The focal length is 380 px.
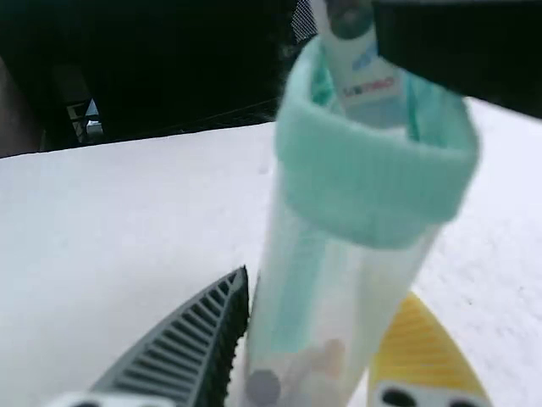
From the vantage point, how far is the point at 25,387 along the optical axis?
245mm

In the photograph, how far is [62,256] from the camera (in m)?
0.332

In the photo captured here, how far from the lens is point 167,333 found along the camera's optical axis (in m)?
0.095

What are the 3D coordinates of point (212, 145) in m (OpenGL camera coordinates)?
(-0.072, 0.067, -0.457)

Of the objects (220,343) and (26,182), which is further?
(26,182)

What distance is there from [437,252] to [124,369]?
0.295m

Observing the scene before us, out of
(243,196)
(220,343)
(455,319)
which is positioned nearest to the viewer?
(220,343)

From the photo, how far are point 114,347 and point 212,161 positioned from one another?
225mm

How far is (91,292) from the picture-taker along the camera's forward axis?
30.0 cm

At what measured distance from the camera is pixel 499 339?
0.263m

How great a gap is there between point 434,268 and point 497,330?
0.062 metres

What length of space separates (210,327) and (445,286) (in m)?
0.251

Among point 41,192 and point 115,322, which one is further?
point 41,192

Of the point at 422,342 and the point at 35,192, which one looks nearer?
the point at 422,342

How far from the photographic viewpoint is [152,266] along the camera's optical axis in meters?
0.318

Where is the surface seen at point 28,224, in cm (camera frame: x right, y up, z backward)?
(-23.2, -2.2, -36.5)

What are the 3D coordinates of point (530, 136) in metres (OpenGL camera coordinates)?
(0.305, 0.077, -0.454)

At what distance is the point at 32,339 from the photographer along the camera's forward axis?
271 mm

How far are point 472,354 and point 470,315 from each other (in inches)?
1.23

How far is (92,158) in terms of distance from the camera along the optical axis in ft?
1.467

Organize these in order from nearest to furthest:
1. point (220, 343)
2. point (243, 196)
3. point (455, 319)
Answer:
point (220, 343), point (455, 319), point (243, 196)

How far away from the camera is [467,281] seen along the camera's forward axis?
30.1cm

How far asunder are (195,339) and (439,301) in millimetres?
245
